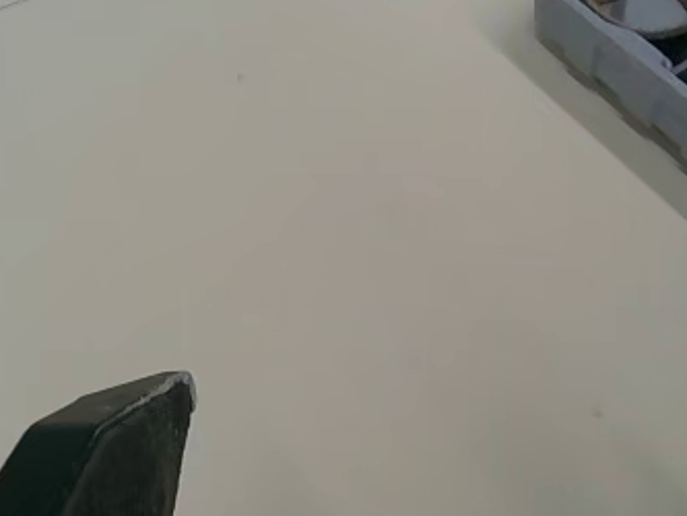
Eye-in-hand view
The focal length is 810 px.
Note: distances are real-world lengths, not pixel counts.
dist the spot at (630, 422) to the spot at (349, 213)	88 millimeters
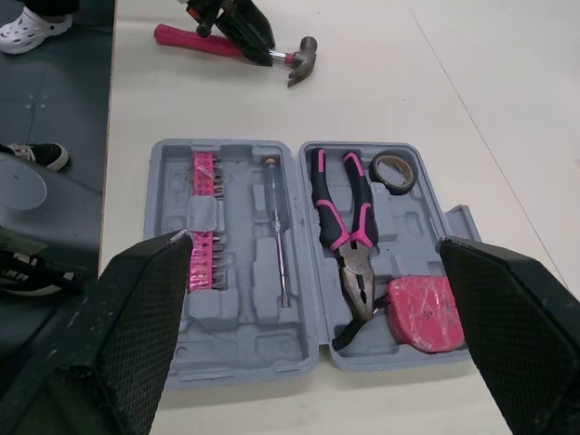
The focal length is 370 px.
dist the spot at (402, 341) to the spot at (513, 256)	205 millimeters
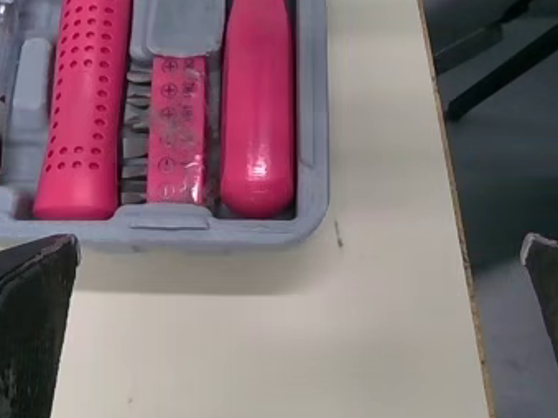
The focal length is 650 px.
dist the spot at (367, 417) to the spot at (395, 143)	83 millimeters
